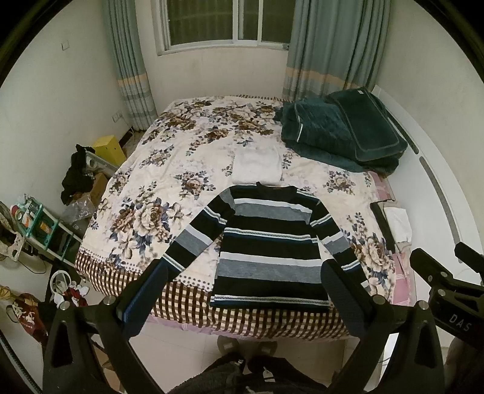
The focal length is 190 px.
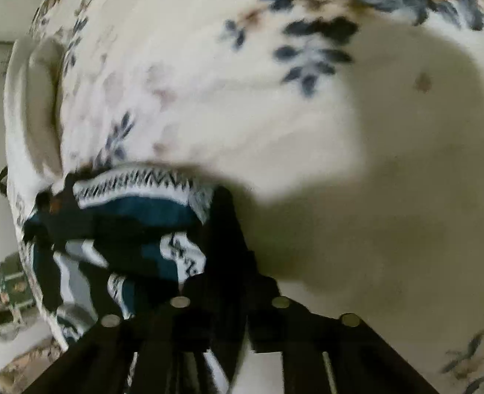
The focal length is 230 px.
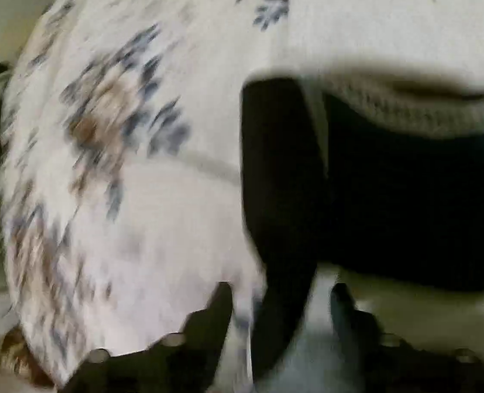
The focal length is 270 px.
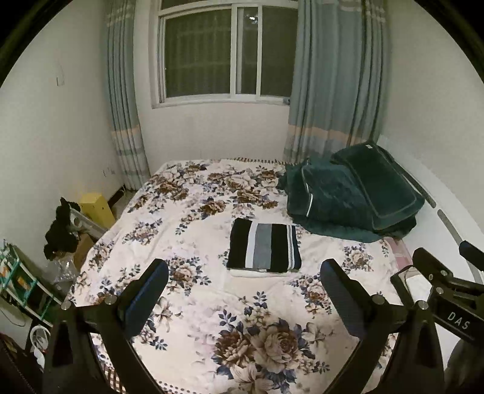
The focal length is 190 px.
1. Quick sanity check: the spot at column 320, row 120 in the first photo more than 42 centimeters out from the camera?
Yes.
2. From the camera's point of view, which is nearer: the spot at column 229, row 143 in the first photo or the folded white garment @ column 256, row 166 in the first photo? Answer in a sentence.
The closer one is the folded white garment @ column 256, row 166 in the first photo.
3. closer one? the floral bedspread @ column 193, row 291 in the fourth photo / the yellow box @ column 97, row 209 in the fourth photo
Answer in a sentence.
The floral bedspread is in front.
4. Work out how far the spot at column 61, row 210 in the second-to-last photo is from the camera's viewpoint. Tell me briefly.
About 32.3 centimeters.
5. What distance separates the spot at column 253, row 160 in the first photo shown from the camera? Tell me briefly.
99.8 centimeters.
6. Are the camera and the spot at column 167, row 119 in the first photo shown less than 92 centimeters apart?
No.
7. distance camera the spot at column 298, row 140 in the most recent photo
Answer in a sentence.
It's roughly 150.1 centimeters from the lens.
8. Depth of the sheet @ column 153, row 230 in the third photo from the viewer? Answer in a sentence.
I'd say 24.6 centimeters.
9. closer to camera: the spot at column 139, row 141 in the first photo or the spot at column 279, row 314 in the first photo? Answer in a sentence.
It looks like the spot at column 279, row 314 in the first photo is nearer.
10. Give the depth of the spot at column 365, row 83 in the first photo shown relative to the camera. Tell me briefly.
Approximately 118.9 centimeters.
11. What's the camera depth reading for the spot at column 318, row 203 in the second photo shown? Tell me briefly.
9.4 centimeters, roughly.
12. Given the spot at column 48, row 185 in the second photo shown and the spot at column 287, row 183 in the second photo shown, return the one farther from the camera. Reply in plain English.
The spot at column 48, row 185 in the second photo shown, by depth.
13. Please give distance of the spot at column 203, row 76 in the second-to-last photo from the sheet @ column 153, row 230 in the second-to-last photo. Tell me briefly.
Best guess: 14.7 centimeters.
